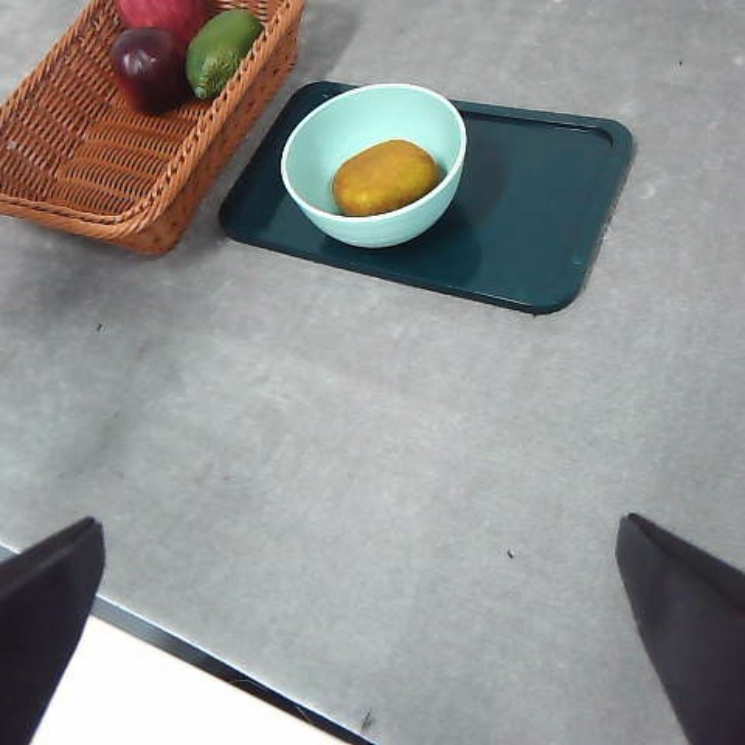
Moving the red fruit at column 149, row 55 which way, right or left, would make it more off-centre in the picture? left
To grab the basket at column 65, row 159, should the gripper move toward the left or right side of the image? left
